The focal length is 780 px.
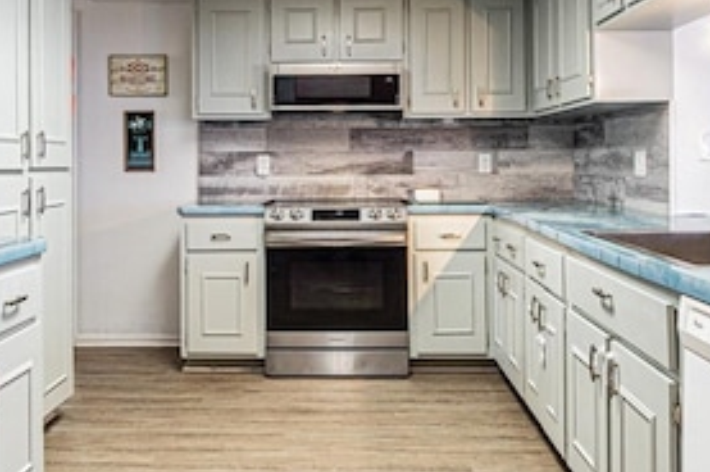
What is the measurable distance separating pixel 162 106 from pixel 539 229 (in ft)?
8.58

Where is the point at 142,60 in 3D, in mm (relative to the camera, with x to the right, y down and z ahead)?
(-1302, -1079, 4649)

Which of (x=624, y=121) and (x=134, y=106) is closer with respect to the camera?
(x=624, y=121)

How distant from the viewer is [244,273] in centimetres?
420

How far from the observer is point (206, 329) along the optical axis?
166 inches

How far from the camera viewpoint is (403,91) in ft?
14.2

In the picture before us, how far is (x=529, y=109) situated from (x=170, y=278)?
92.2 inches

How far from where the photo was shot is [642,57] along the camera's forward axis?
3.19 m

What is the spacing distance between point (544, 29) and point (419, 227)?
121 centimetres

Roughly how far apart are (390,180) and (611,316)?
2588mm

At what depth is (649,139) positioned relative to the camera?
11.5 feet

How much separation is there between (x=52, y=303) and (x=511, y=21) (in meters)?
2.82

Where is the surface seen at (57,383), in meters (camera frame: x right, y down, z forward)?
(-1.26, 0.61, 3.33)

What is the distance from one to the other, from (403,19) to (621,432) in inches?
111

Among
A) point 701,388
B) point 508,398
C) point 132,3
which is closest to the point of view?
point 701,388

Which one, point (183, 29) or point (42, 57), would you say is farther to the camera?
point (183, 29)

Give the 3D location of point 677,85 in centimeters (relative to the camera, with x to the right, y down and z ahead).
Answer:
(133, -63, 322)

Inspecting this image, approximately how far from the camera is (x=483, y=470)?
9.50ft

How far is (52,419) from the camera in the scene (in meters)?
3.42

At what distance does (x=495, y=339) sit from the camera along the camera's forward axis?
4008 mm

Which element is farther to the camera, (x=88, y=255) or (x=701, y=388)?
(x=88, y=255)

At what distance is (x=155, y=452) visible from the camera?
3071 mm

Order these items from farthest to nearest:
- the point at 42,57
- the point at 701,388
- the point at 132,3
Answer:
the point at 132,3, the point at 42,57, the point at 701,388
